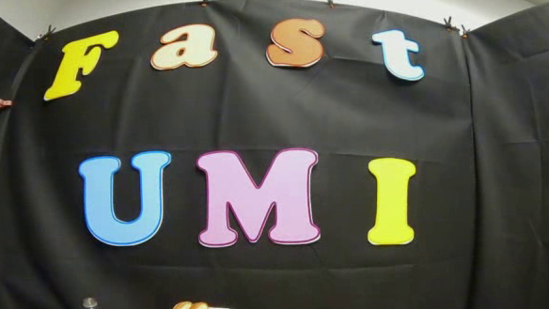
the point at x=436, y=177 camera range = 97 cm.
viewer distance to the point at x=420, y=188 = 95 cm.
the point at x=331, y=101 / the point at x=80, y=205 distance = 89 cm.
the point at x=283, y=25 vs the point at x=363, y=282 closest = The point at x=363, y=282.
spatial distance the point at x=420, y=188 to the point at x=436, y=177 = 9 cm.
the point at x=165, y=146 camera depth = 86 cm.
